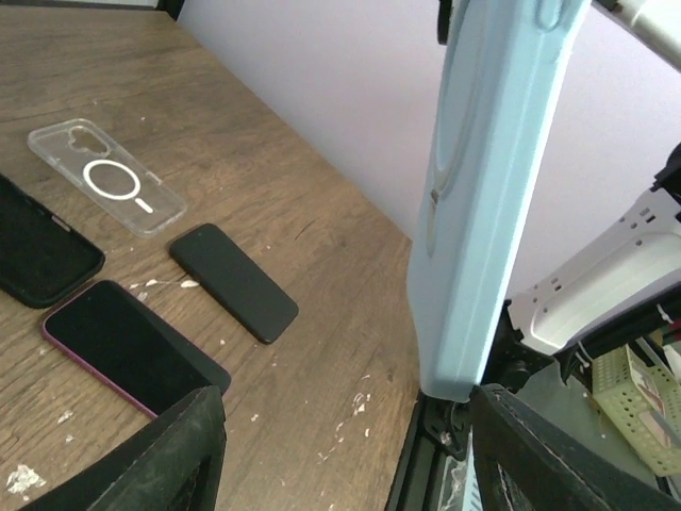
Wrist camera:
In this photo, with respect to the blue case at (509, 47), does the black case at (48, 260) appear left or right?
Left
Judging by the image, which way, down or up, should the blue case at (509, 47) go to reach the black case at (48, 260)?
Down
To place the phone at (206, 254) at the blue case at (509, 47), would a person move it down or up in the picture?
Up
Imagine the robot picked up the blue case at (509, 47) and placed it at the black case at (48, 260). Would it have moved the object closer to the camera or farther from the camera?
Farther
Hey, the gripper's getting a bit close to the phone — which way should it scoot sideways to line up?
Left
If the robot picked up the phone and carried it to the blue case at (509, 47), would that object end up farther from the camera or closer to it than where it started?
Closer
